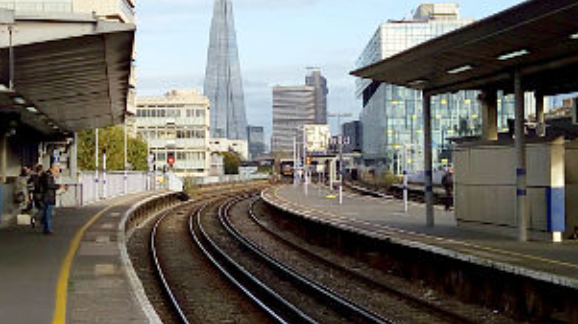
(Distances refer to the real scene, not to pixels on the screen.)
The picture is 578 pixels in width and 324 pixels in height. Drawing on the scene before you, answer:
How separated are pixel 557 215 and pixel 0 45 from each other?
1105 centimetres

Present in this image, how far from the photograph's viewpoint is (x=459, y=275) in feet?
57.0

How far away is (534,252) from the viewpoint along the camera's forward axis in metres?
17.6

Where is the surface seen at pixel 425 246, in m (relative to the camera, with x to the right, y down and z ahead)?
(2.58, 1.60, 19.01)

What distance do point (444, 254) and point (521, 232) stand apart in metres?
3.55

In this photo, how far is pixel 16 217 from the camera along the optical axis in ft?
102

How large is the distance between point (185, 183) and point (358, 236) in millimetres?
54706

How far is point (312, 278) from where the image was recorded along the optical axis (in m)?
20.4

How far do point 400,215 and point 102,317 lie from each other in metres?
21.8

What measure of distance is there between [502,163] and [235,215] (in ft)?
76.7

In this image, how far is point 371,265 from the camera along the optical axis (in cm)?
2338

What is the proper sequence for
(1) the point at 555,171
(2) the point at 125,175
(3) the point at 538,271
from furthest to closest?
(2) the point at 125,175, (1) the point at 555,171, (3) the point at 538,271

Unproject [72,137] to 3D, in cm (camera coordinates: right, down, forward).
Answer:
(-1039, -120, 4808)

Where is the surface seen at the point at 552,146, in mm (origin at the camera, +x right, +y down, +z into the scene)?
(5115, -301, 19484)

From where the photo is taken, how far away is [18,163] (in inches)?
1491

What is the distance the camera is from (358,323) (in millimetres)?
14466

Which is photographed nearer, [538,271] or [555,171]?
[538,271]

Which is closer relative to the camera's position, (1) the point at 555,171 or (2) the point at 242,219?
(1) the point at 555,171

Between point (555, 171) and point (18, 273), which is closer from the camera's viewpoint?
point (18, 273)

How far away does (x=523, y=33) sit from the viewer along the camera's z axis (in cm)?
1577

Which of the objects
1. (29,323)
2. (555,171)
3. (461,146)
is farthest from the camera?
(461,146)

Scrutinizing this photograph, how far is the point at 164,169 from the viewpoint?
79014 millimetres

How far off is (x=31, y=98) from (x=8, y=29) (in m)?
10.1
